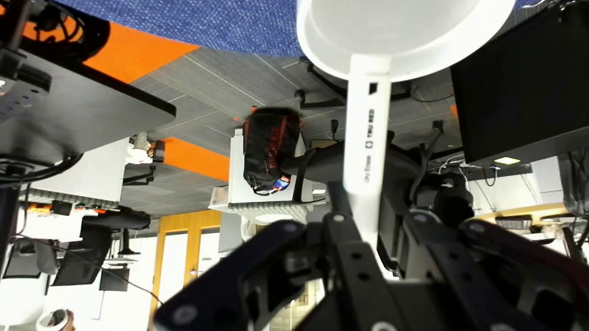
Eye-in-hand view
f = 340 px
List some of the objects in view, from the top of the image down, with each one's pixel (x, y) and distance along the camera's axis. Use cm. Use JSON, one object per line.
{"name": "white cup", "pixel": [421, 38], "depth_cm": 17.4}
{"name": "black monitor", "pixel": [522, 96], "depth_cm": 133.8}
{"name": "black office chair", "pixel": [339, 102], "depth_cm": 185.6}
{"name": "black red bag", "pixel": [270, 134], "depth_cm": 214.0}
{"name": "black office chair", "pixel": [407, 181], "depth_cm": 167.2}
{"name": "wooden door", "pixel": [188, 227], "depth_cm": 564.6}
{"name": "black office chair", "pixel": [97, 231], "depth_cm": 412.9}
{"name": "black monitor", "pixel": [95, 247], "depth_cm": 408.1}
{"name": "black monitor", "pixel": [20, 264], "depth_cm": 401.0}

